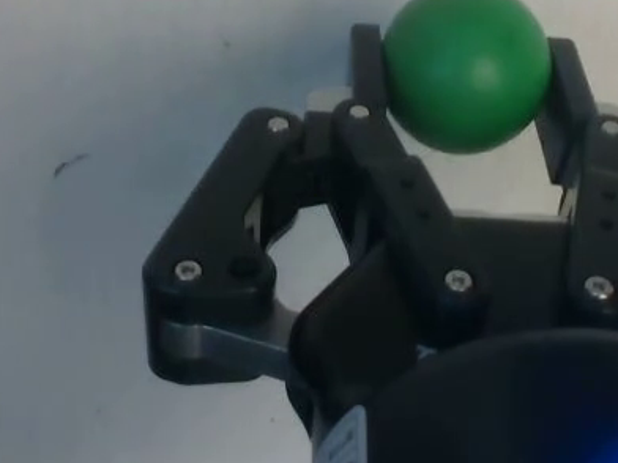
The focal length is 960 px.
For this image, determine the depth of the spot at pixel (41, 361). (Unit: inches)
It's 15.9 inches away.
Which is the more faraway one, the spot at pixel (268, 315) or the spot at pixel (571, 386)?
That's the spot at pixel (268, 315).
Which one is deeper in the image, the spot at pixel (412, 177) or the spot at pixel (434, 25)?
the spot at pixel (434, 25)
At what distance from the camera does the spot at pixel (358, 326) appear in inches?
Approximately 5.5 inches.
What's the depth of the spot at pixel (96, 14) in this frame in inches?
Roughly 12.4 inches.
